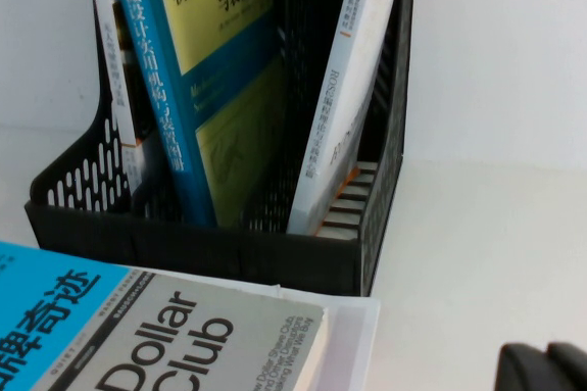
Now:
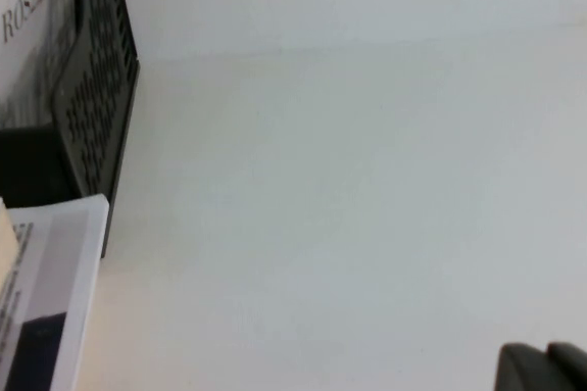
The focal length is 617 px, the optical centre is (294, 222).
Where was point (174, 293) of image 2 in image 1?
[414, 388]
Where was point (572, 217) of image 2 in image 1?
out of view
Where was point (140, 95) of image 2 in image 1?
[401, 190]
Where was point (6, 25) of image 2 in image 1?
[334, 153]
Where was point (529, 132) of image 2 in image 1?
out of view
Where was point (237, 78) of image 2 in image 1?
[489, 189]
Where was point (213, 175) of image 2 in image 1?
[457, 283]
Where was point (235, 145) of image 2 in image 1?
[480, 258]
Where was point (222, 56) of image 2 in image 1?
[477, 164]
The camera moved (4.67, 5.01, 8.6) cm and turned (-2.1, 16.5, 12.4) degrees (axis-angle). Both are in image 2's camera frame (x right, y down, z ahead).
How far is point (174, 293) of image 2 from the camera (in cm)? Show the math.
Same point in image 1: (414, 388)
Lens distortion: small
With the camera's turn undone = (414, 388) rotated by (2.1, -16.5, -12.4) degrees = (265, 351)
Parallax in x = 265 − 174 = 91 px
Pixels from centre = 265 − 294 = -29 px
Depth = (focal length × move right − pixels from centre × move ahead) ÷ parallax = (617 × 4.67 − (-29) × 8.6) ÷ 91 = (2881.39 − (-249.4)) ÷ 91 = 3130.79 ÷ 91 = 34.4 cm
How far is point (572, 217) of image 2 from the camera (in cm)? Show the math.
Same point in image 1: out of view, so can't triangulate
Depth ≈ 39.1 cm
